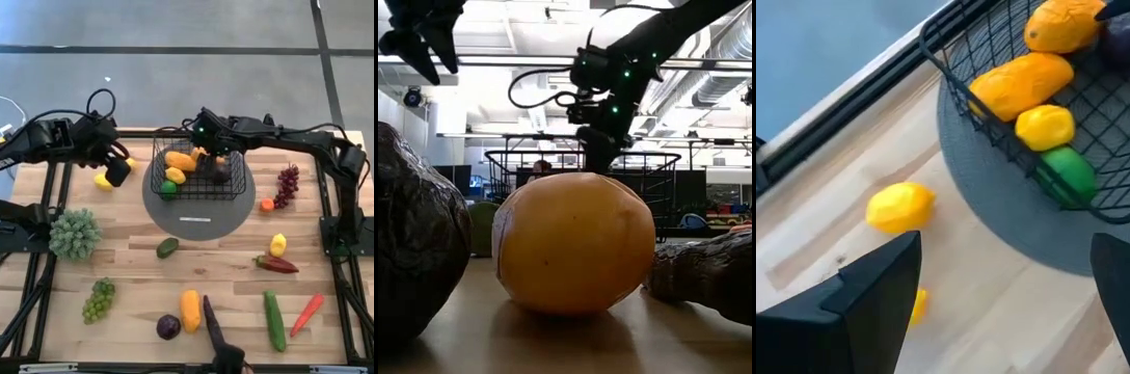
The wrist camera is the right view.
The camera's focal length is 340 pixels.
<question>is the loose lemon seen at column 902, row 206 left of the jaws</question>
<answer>yes</answer>
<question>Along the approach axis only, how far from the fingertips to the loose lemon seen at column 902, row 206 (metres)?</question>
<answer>approx. 0.200 m</answer>
